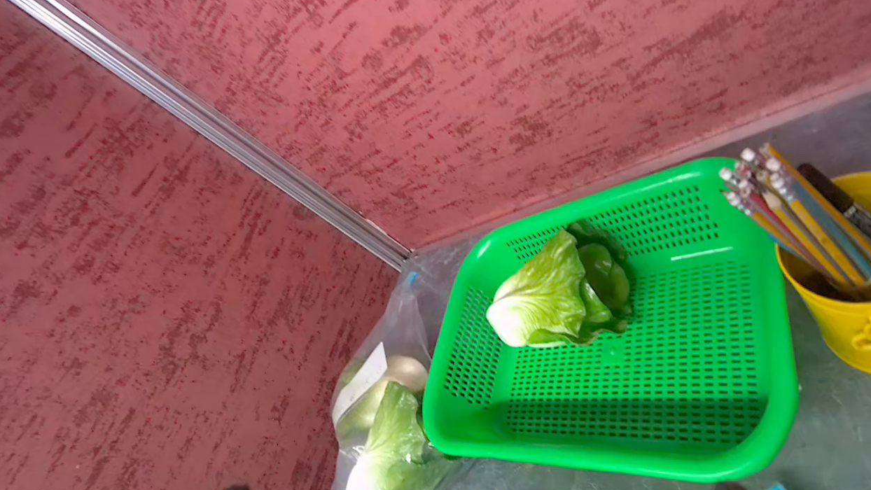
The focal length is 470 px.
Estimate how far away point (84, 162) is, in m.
0.66
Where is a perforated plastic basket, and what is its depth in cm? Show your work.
Location: (673, 402)
Endpoints: (582, 199), (619, 472)
Apparent span = sqrt((619 - 582)**2 + (472 - 199)**2) = 275 px
True span ~ 26.8 cm
Distance = focal length * true span / apparent span = 470 * 26.8 / 275 = 45.8 cm
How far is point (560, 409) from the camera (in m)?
0.53
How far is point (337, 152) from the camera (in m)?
0.79
